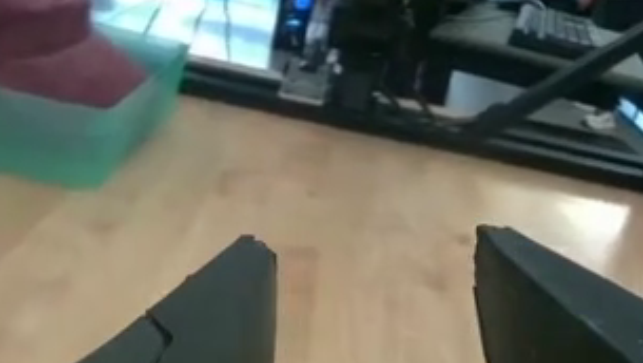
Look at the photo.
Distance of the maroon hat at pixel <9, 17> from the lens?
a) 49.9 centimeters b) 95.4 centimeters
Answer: a) 49.9 centimeters
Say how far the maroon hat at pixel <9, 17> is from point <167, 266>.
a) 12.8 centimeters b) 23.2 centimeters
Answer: b) 23.2 centimeters
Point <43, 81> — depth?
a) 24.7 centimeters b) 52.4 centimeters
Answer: b) 52.4 centimeters
